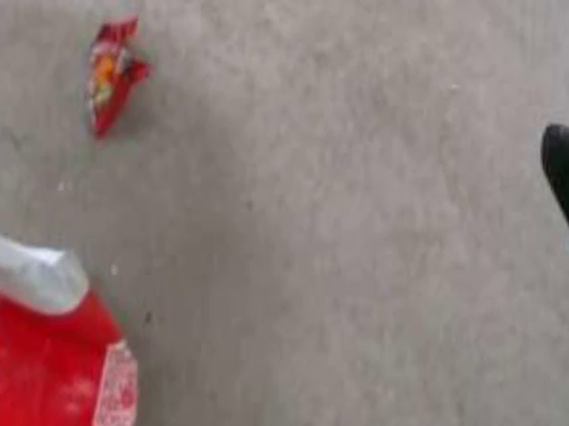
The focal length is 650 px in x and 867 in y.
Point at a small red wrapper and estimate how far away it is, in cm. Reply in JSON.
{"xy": [115, 66], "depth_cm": 42.7}
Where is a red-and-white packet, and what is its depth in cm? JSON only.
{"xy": [17, 406], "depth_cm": 28.8}
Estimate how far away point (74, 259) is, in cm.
31.7
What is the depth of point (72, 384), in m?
0.296
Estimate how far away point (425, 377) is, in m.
0.382
